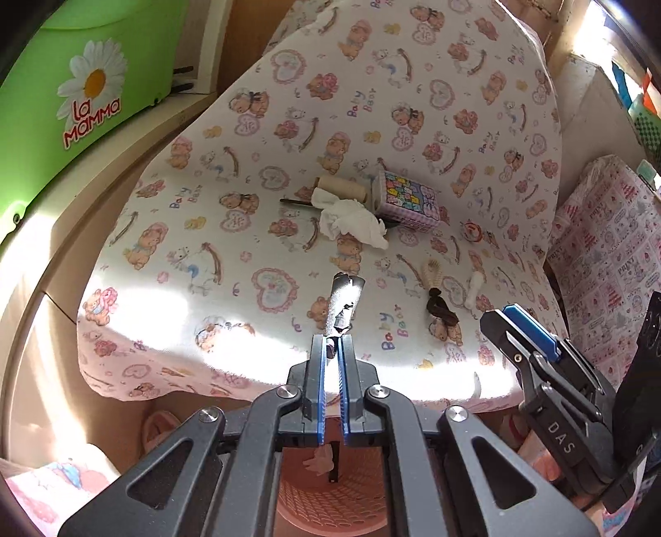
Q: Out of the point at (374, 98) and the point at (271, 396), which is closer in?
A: the point at (271, 396)
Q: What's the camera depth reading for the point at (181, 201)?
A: approx. 7.7 inches
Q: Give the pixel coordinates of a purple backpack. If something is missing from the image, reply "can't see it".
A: can't see it
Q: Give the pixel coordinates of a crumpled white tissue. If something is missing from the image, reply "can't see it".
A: (351, 223)
